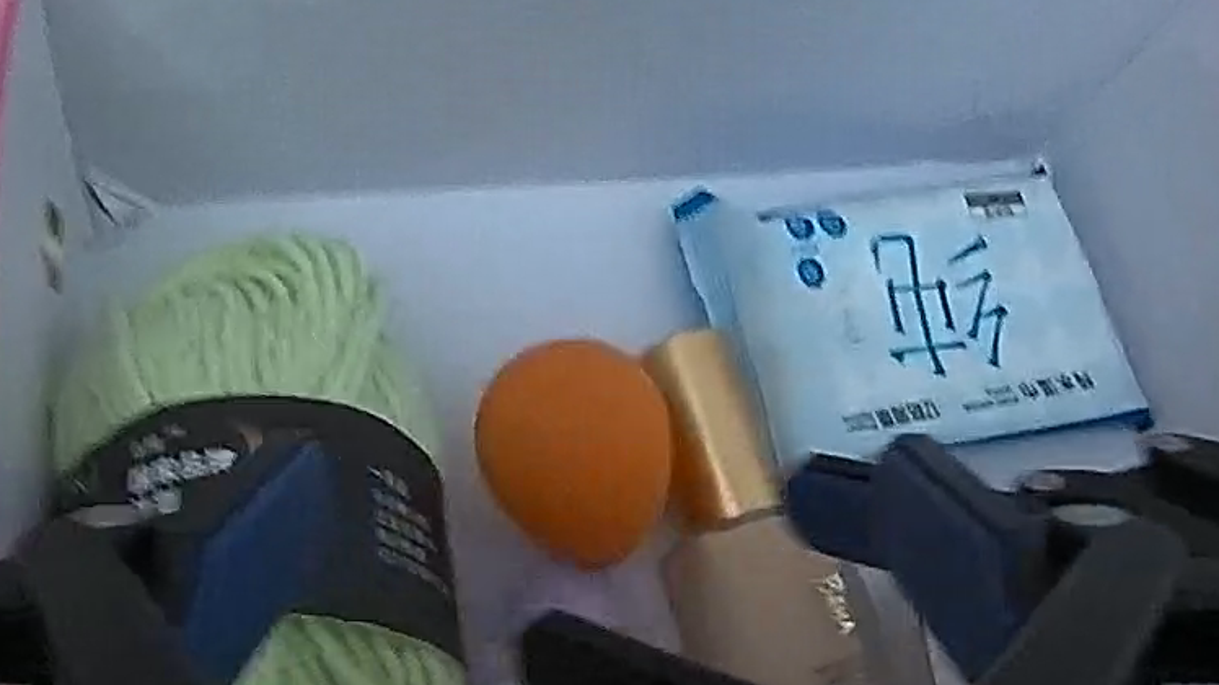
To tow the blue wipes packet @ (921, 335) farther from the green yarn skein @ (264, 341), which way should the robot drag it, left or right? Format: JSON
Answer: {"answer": "right"}
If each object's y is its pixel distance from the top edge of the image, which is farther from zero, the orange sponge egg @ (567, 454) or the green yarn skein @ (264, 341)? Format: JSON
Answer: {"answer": "the orange sponge egg"}
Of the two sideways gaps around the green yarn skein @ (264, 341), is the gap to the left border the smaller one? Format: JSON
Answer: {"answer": "yes"}
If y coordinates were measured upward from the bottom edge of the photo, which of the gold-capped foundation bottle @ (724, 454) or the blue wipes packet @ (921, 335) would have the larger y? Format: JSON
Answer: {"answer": "the blue wipes packet"}
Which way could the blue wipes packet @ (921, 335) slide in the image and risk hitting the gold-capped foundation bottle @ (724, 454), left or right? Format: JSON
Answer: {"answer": "left"}
